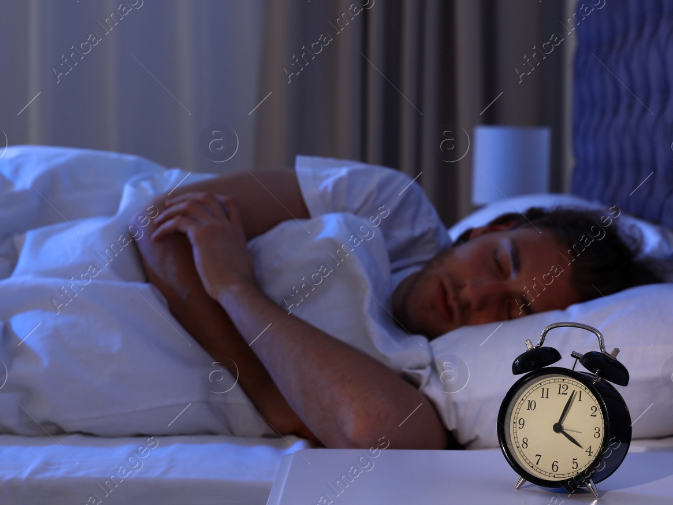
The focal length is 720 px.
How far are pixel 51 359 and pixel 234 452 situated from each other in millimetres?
319

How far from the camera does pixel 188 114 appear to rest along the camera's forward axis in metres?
2.99

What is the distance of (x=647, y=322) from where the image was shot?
3.43 ft

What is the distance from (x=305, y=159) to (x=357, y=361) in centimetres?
66

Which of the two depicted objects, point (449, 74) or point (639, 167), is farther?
point (449, 74)

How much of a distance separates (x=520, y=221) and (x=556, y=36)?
165 centimetres

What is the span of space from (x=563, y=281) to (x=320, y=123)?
5.94ft

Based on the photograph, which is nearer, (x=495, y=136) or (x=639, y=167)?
(x=639, y=167)

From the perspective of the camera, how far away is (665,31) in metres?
1.53

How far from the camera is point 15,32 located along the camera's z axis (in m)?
2.89

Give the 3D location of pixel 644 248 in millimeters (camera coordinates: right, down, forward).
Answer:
(631, -9, 1476)

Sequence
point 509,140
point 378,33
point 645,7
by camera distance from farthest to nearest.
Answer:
point 378,33 → point 509,140 → point 645,7

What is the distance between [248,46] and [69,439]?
2.20 meters

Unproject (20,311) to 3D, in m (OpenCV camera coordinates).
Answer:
(-0.53, 0.10, 1.19)

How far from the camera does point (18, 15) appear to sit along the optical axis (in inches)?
114

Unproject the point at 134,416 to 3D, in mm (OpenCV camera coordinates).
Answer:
(-310, 251, 1102)

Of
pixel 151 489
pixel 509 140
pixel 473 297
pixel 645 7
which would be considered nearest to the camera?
pixel 151 489

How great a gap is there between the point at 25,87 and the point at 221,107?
787 mm

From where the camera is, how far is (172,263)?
1281 millimetres

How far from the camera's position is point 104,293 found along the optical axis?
1.18 m

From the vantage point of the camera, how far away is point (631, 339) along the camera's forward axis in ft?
3.38

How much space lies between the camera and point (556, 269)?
4.12ft

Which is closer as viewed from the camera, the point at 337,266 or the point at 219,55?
the point at 337,266
